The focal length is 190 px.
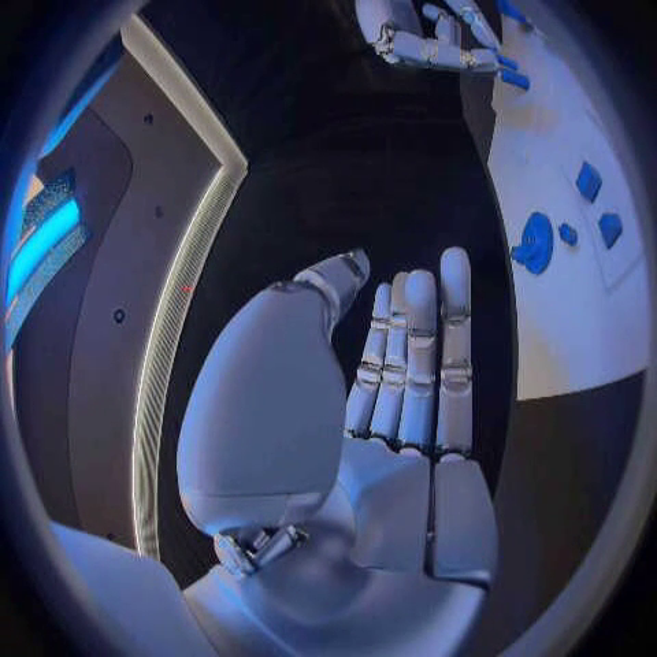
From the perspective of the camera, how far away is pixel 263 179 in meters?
1.19

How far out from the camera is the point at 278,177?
1102mm

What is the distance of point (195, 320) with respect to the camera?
110.3 centimetres

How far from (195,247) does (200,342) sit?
660 mm

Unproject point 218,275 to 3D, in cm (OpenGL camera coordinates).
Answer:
(-75.3, 27.8, -109.1)

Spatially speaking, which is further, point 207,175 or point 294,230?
point 207,175

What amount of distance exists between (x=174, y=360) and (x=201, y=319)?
43.1 cm

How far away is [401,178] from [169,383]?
1852 millimetres

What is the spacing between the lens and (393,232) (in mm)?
644

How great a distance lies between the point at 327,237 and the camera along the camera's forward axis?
771 mm

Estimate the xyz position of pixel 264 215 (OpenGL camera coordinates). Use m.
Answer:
(-0.410, 0.559, -1.033)

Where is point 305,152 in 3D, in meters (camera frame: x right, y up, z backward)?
(-0.169, 0.958, -1.046)

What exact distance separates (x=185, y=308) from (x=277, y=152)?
124.7 centimetres

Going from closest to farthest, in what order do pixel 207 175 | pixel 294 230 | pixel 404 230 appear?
pixel 404 230 → pixel 294 230 → pixel 207 175

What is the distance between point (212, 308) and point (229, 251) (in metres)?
0.34

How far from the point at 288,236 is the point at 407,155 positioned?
675 mm

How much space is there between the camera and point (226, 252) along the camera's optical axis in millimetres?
1119

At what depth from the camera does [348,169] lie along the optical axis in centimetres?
82.9

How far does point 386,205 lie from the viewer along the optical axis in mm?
683

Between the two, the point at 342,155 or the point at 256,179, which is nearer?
the point at 342,155

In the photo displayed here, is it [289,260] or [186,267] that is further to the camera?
[186,267]

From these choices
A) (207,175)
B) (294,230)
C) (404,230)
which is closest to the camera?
(404,230)

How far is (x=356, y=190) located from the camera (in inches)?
30.28
